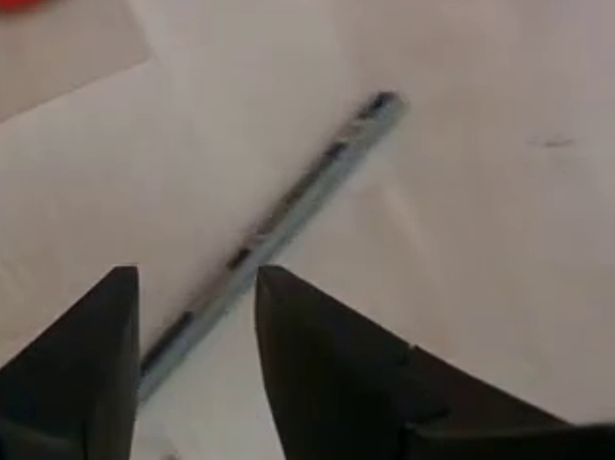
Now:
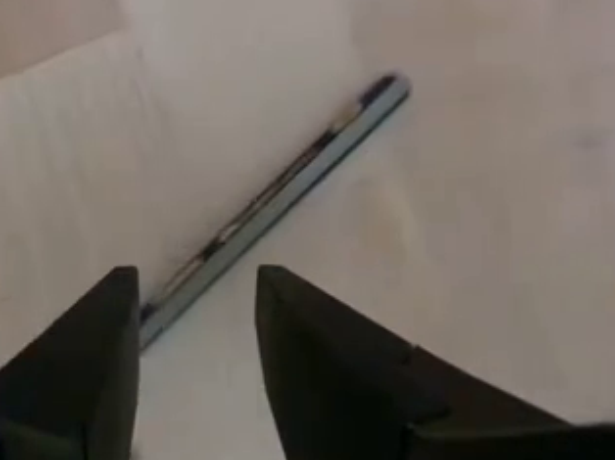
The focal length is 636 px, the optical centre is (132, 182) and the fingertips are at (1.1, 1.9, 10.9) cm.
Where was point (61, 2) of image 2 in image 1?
[86, 37]
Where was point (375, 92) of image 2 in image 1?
[377, 105]
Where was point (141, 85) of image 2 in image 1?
[163, 108]
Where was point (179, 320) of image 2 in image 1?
[206, 337]
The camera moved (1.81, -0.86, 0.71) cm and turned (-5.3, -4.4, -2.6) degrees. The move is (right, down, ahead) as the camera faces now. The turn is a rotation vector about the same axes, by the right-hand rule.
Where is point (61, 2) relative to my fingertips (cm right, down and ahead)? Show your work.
Same point in image 1: (86, 37)
Lens distortion: small
Without the rotation = (86, 37) rotated by (5.3, 4.4, 2.6) degrees = (143, -27)
Shift in x = 143 - 61 = 82 px
Pixels from centre = 143 - 132 = 11 px
Depth = (focal length × move right - pixels from centre × move ahead) / shift = (636 × 1.81 - 11 × 0.71) / 82 = (1151.16 - 7.81) / 82 = 1143.35 / 82 = 13.9 cm
Right of the camera = (x - centre x) × depth / focal length = (61 - 132) × 13.9 / 636 = -1.6 cm
Down from the camera = (y - centre y) × depth / focal length = (2 - 182) × 13.9 / 636 = -3.9 cm
Offset = (right, down, depth) - fingertips = (-1.6, -3.9, 13.9) - (1.1, 1.9, 10.9) = (-2.7, -5.8, 3.0) cm
Would closing now pinch that exact spot? no
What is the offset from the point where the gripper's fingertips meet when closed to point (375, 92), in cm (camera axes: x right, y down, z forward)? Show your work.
Same point in image 1: (377, 105)
Lens distortion: small
Without the rotation = (377, 105) rotated by (5.3, 4.4, 2.6) degrees = (444, 54)
Shift in x = 444 - 375 = 69 px
Pixels from centre = 444 - 132 = 312 px
Depth = (focal length × move right - pixels from centre × move ahead) / shift = (636 × 1.81 - 312 × 0.71) / 69 = (1151.16 - 221.52) / 69 = 929.64 / 69 = 13.5 cm
Right of the camera = (x - centre x) × depth / focal length = (375 - 132) × 13.5 / 636 = 5.2 cm
Down from the camera = (y - centre y) × depth / focal length = (92 - 182) × 13.5 / 636 = -1.9 cm
Offset = (right, down, depth) - fingertips = (5.2, -1.9, 13.5) - (1.1, 1.9, 10.9) = (4.1, -3.8, 2.6) cm
Would closing now pinch that exact spot? no
